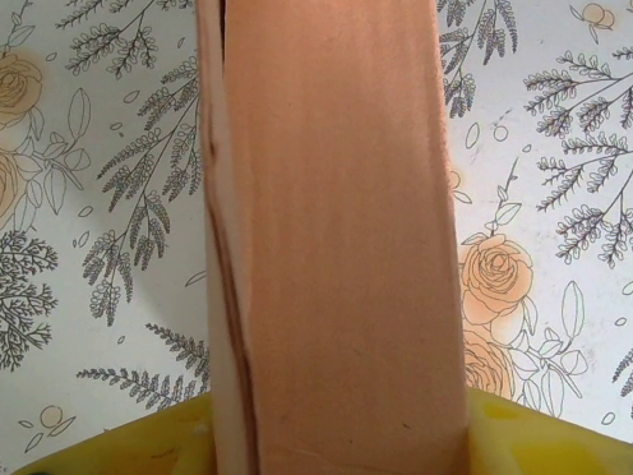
Is the point at [291, 419] less than 20 centimetres away from where the picture was taken? Yes or no?
Yes.
How far is the point at [578, 400] from the point at [398, 169] (cm)? No need to be exact. Tell me briefly.
Best guess: 14 centimetres.
Which is further into the scene, the point at [213, 212] or the point at [578, 400]? Answer in a sentence.
The more distant is the point at [578, 400].
The point at [466, 258] — depth (cm)? No need to be exact. Answer in a sentence.
That's 18 centimetres.
Does the point at [67, 50] appear closer to the camera than the point at [398, 169] in this picture? Yes or no?
No.
